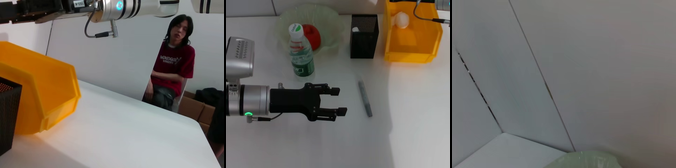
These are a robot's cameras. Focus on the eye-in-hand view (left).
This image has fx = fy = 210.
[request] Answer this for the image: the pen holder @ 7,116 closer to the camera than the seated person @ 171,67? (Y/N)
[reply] Y.
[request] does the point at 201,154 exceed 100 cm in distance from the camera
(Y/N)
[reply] N.
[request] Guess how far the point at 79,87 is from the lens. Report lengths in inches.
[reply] 28.2 in.
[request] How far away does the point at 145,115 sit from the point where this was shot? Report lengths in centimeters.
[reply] 63.9 cm.
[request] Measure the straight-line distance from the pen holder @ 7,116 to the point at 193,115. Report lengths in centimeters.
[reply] 256.4 cm.
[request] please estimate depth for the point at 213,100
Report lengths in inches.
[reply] 102.0 in.
